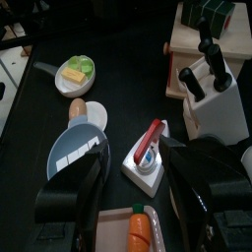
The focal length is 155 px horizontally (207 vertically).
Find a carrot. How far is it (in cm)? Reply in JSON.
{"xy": [140, 231], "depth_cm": 24.2}
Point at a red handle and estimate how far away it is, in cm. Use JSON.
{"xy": [147, 142], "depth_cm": 27.1}
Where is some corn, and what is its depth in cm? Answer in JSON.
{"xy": [73, 72], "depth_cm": 47.6}
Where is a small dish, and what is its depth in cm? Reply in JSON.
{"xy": [97, 115], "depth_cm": 41.7}
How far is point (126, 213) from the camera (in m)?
0.28
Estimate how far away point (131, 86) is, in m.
0.47
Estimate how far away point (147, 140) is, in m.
0.27
